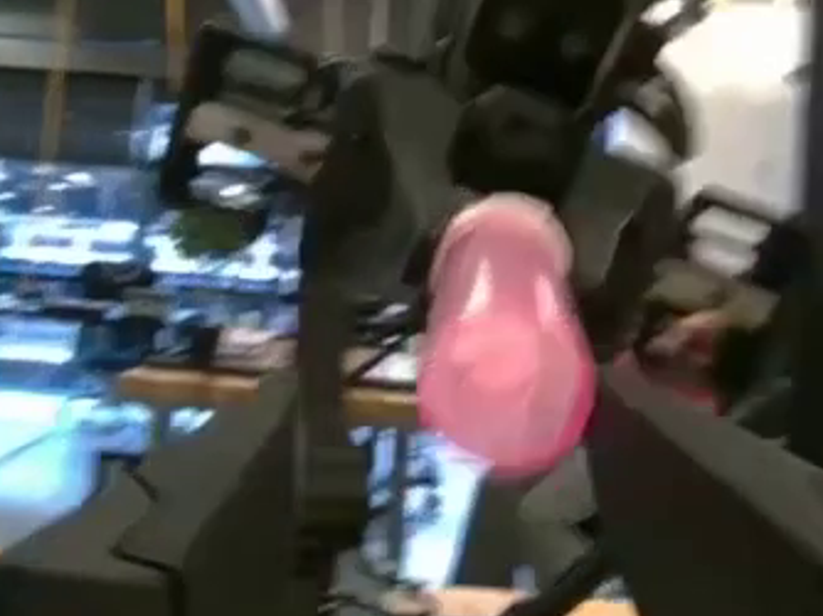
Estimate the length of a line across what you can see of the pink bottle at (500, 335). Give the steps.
True size ≈ 2.2 cm
Edges: (425, 335), (582, 335)
Apparent size = 582 - 425 = 157 px
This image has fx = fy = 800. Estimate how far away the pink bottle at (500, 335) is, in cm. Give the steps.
Distance from the camera = focal length · true size / apparent size = 800 · 2.2 / 157 = 11.2 cm
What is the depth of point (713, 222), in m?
0.23
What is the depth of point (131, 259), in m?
3.90
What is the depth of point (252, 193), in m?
0.24
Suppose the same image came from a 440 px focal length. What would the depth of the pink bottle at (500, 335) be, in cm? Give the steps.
Distance from the camera = focal length · true size / apparent size = 440 · 2.2 / 157 = 6.2 cm
